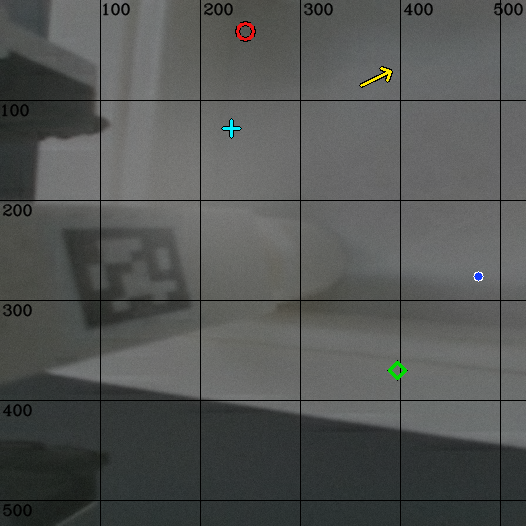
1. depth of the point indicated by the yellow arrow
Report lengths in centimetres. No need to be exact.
14
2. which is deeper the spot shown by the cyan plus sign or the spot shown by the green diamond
spot shown by the cyan plus sign
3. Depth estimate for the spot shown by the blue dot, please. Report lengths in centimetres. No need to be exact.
13
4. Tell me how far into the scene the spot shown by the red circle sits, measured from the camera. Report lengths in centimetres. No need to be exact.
15
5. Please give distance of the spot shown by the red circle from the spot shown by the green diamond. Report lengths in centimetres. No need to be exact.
13
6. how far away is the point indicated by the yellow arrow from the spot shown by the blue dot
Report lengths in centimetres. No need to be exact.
8
